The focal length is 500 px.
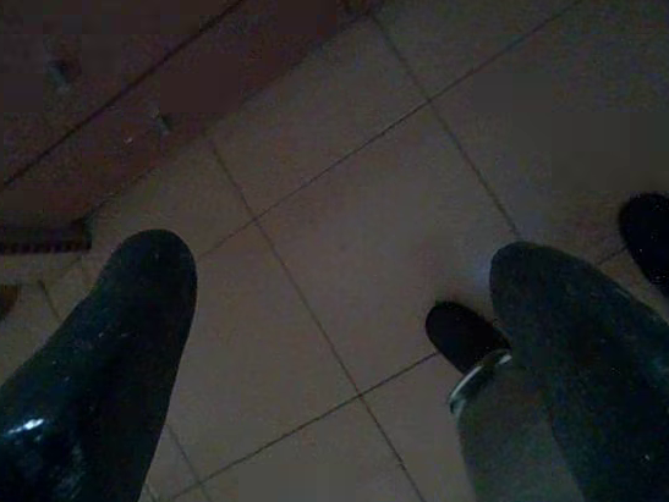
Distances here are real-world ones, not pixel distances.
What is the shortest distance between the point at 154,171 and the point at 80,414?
0.723 meters

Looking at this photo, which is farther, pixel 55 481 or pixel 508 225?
pixel 508 225

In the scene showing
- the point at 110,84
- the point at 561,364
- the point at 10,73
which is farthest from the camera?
the point at 110,84

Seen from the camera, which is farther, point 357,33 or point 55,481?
point 357,33

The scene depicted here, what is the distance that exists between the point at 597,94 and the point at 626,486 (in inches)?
25.43

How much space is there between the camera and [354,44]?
66.0 cm

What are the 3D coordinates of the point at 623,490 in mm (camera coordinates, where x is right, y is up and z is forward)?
(38, -31, 66)

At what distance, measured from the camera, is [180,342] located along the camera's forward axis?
90mm

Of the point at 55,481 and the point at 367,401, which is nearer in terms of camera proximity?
the point at 55,481

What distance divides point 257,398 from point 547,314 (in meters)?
0.675

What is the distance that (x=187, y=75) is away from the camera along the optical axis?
53.6cm

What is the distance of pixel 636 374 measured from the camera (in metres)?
0.063

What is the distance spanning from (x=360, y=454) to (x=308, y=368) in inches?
5.37

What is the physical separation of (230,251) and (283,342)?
0.488 ft

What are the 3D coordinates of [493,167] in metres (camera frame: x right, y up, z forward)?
(0.199, 0.104, 0.630)

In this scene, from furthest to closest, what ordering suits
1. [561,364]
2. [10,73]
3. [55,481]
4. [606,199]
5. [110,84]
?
[606,199] → [110,84] → [10,73] → [561,364] → [55,481]

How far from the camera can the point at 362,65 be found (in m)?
0.659

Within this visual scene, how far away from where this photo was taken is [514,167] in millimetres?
627

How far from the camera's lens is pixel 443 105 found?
63.9cm

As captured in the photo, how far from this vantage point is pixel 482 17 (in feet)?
2.061

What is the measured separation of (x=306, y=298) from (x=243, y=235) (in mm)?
126

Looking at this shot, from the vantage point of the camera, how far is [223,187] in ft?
2.305

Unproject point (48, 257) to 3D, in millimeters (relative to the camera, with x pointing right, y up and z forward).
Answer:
(-399, -9, 682)
